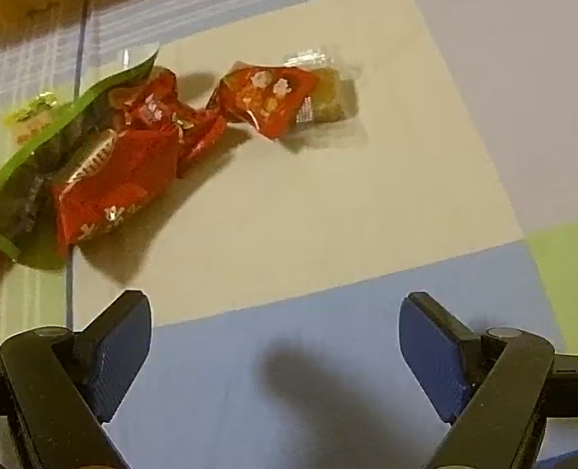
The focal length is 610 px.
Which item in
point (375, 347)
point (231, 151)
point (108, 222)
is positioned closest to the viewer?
point (375, 347)

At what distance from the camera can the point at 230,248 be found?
230mm

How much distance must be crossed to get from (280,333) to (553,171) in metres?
0.11

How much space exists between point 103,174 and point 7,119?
0.10 m

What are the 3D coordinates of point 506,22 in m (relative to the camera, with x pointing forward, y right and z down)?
(0.246, 0.096, -0.091)

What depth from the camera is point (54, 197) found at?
0.23 metres

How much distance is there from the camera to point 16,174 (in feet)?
0.75

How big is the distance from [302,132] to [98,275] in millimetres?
101

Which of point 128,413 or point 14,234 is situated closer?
point 128,413

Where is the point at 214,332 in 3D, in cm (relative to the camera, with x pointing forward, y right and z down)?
(21.6, -2.6, 3.5)

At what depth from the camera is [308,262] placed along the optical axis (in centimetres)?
21.9

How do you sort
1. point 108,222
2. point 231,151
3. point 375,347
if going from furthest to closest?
point 231,151
point 108,222
point 375,347

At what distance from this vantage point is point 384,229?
218 mm

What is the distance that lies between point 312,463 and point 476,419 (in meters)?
0.12

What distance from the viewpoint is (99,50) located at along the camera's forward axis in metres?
0.30

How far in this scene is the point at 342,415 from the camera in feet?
0.63

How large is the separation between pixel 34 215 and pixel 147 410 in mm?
93

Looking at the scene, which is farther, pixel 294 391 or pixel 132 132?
pixel 132 132

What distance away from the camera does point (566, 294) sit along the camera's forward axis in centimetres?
18.9

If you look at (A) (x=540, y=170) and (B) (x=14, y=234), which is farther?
(B) (x=14, y=234)

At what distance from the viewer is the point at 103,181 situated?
8.77 inches

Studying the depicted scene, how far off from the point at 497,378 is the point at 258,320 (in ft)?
0.45

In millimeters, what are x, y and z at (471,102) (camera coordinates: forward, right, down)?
(233, 73, -51)
